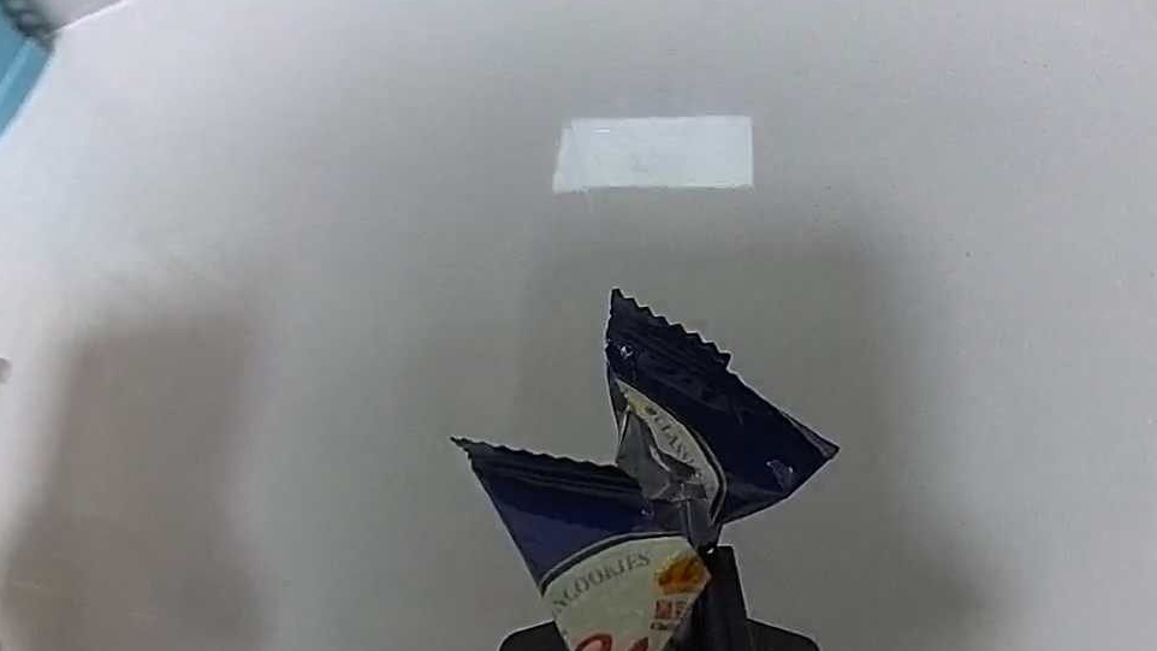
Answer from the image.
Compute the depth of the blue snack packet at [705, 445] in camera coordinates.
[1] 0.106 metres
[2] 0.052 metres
1
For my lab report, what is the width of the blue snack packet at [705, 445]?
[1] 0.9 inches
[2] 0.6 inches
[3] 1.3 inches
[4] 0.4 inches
3
